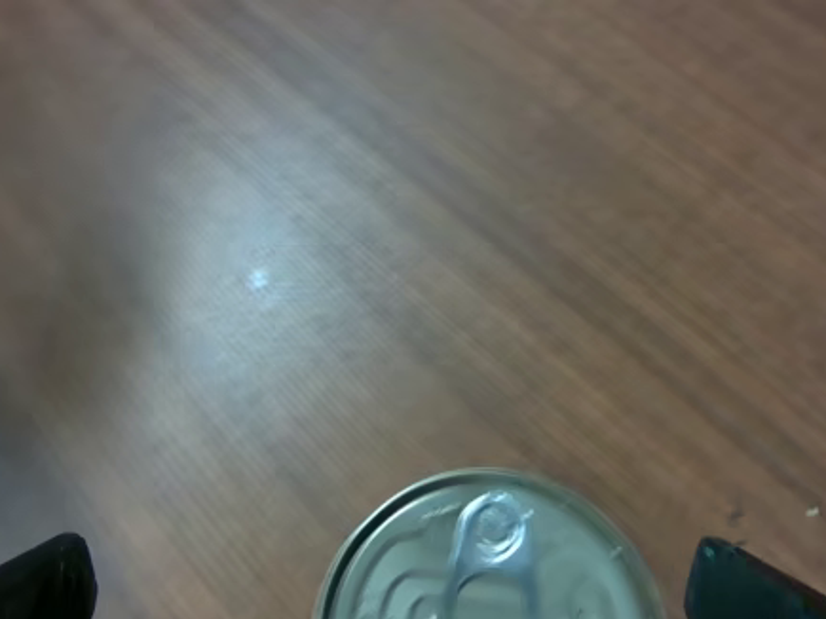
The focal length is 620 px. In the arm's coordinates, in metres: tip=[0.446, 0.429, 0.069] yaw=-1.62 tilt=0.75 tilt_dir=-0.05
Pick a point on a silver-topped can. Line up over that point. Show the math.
Silver-topped can: at (487, 589)
Where the gripper would land: (391, 558)
Error right in the image ≈ 0.021 m
Error up in the image ≈ -0.007 m
Image right, in the arm's axes = (cos(yaw), sin(yaw)) = (cos(-1.62), sin(-1.62)) = (-0.049, -0.999)
Image up, in the arm's axes = (-sin(yaw), cos(yaw)) = (0.999, -0.049)
Move = error right × image right + error up × image up = 0.021 × (-0.049, -0.999) + (-0.007) × (0.999, -0.049) = (-0.008, -0.021) m
New position = tip + move = (0.446, 0.429) + (-0.008, -0.021) = (0.438, 0.408) m
Length of the move = √((-0.008)² + (-0.021)²) = 0.022 m
Lined up before moving (within 0.02 m)? 0.022 ≥ 0.02, so no
